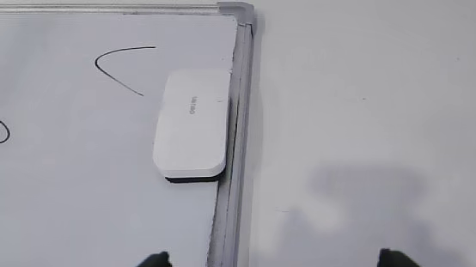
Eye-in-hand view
- Before I pick it up, is the white oblong plastic eraser at (190, 145) wider than 4 centimeters? Answer yes or no.
- yes
- What's the z-distance of the white oblong plastic eraser at (190, 145) from the camera?
- 35.8 centimeters
